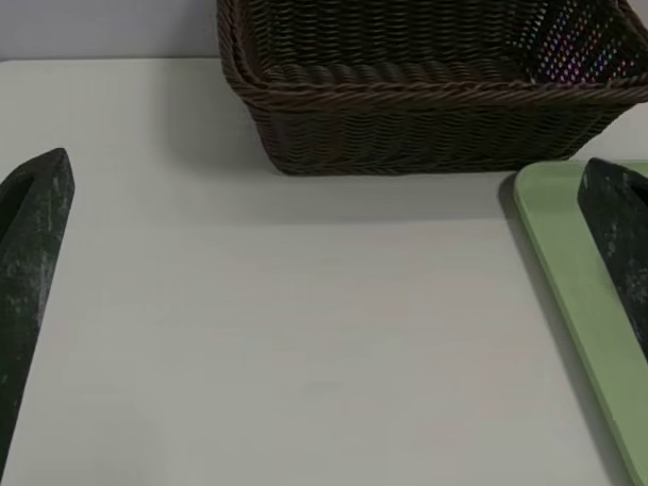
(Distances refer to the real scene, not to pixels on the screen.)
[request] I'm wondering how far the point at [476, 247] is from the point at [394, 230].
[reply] 5.5 centimetres.
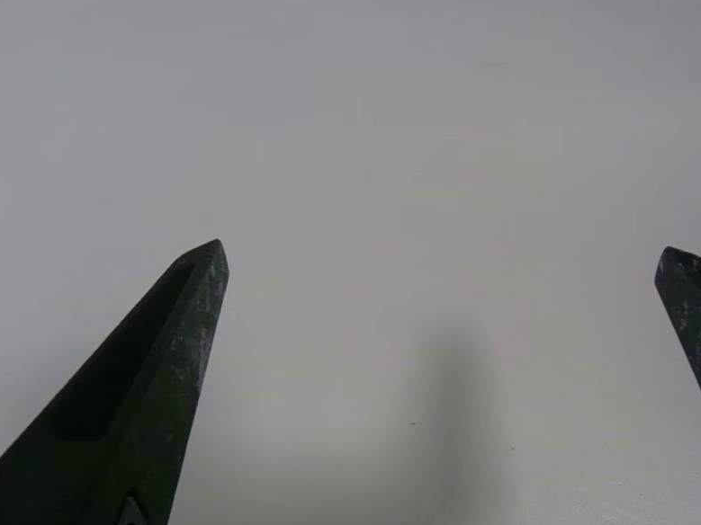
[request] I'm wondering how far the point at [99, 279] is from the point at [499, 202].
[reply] 16.3 centimetres.
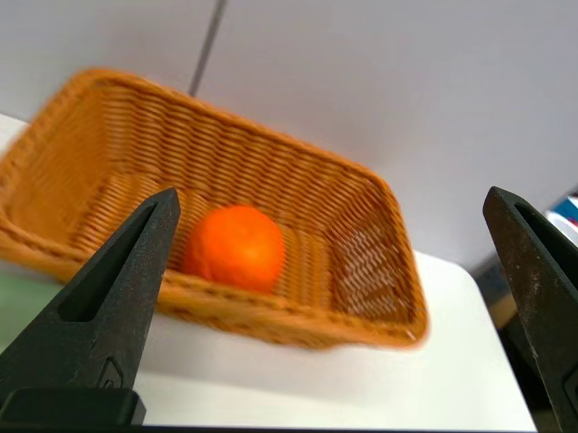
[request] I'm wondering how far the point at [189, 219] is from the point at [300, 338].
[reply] 15.0 centimetres.
